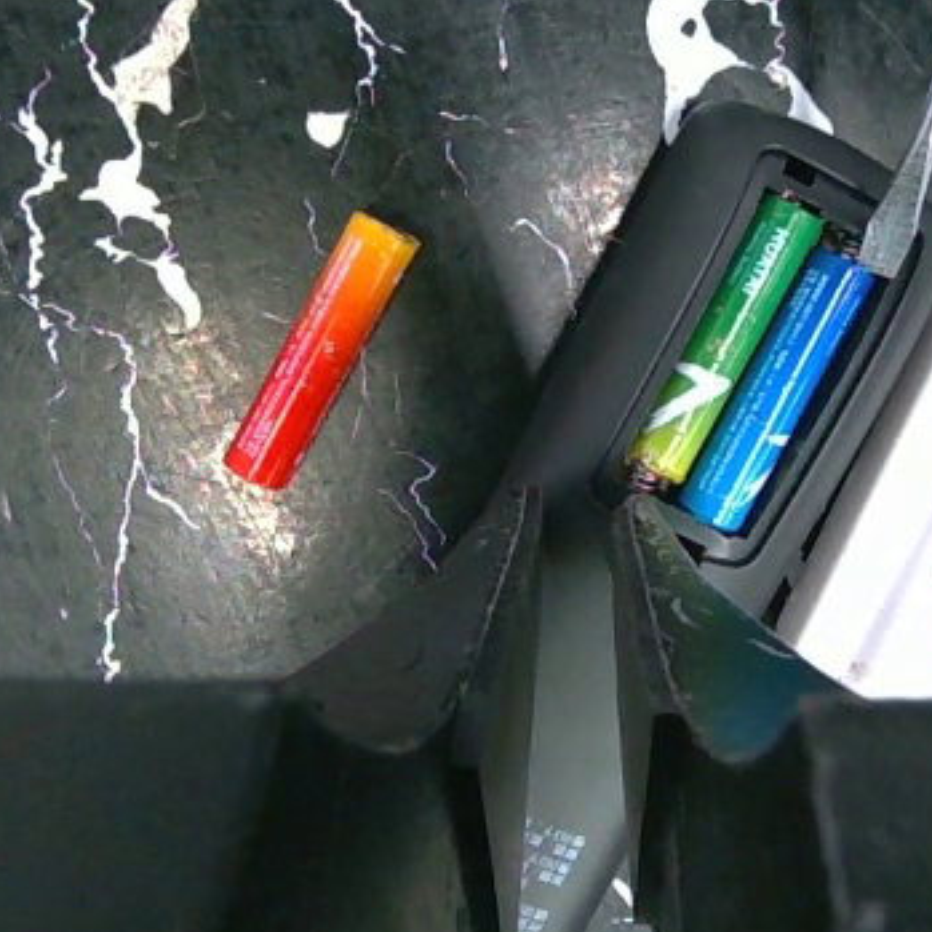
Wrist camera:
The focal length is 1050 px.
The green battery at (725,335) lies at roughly 0.147 m from the camera.
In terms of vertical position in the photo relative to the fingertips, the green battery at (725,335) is further up.
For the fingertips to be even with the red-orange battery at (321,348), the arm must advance 0.020 m.
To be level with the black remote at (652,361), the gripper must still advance 0.015 m.
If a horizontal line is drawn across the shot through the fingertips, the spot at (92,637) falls below it.
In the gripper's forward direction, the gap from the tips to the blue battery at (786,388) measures 0.014 m.
